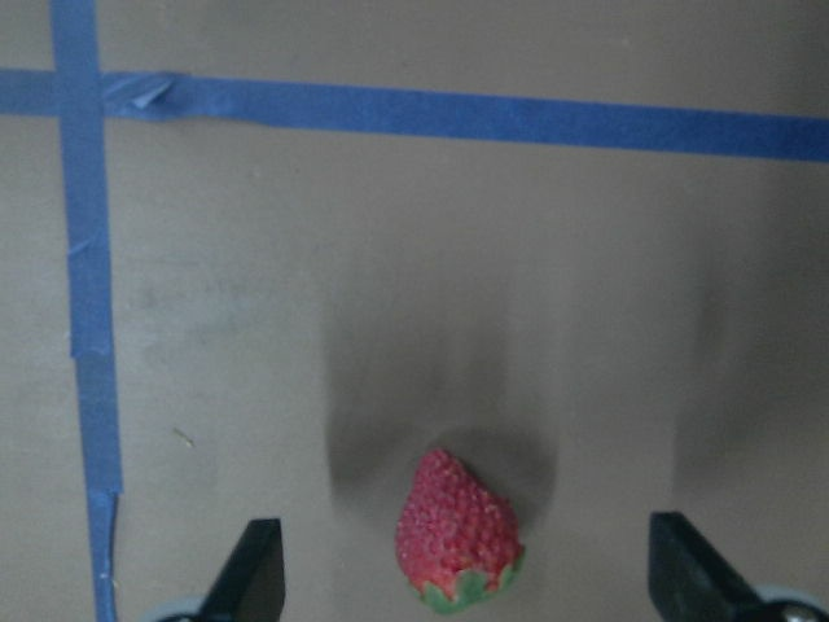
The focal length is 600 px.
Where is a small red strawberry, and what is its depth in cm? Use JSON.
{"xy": [459, 547], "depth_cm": 13.9}
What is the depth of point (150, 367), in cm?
15.3
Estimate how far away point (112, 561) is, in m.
0.168
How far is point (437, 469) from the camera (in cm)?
15.4
